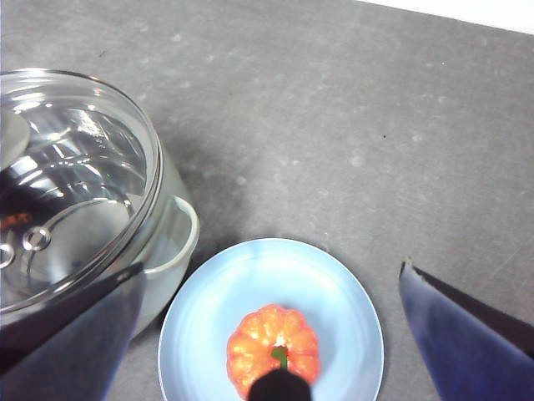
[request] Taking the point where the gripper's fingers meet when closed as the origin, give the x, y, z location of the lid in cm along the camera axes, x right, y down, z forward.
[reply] (-18.5, -7.7, 22.9)
